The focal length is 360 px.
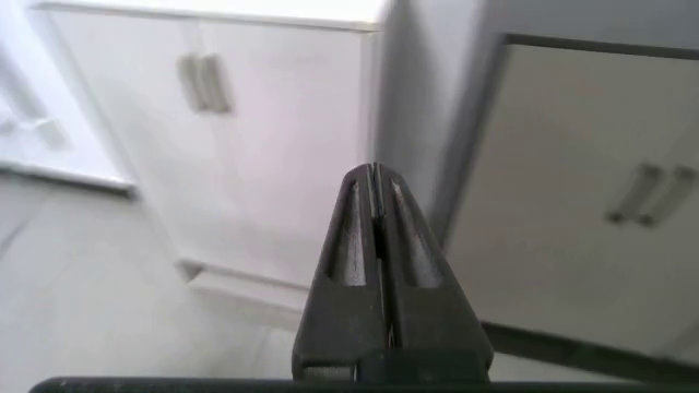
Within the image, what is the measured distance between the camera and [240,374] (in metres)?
0.843

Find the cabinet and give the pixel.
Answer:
[218,130]
